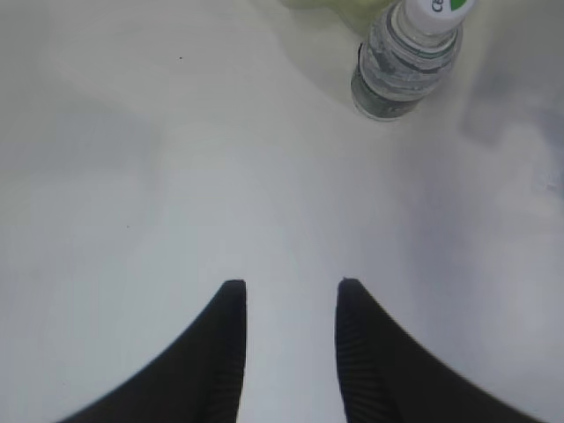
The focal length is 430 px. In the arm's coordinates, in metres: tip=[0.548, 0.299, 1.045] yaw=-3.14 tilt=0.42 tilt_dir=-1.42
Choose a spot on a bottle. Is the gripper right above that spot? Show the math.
Bottle: pixel (408, 53)
Going straight down, the gripper lands at: (306, 250)
Offset right in the image ≈ 0.060 m
Offset up in the image ≈ 0.125 m
Image right, in the arm's axes = (cos(yaw), sin(yaw)) = (cos(-3.14), sin(-3.14)) = (-1.000, -0.002)
Image up, in the arm's axes = (-sin(yaw), cos(yaw)) = (0.002, -1.000)
Move = offset right · image right + offset up · image up = 0.060 · (-1.000, -0.002) + 0.125 · (0.002, -1.000) = (-0.060, -0.125) m
Target = tip + move = (0.548, 0.299) + (-0.060, -0.125) = (0.488, 0.174) m
Length of the move = √((-0.060)² + (-0.125)²) = 0.139 m
Lined up (within 0.02 m)? 0.139 ≥ 0.02, so no
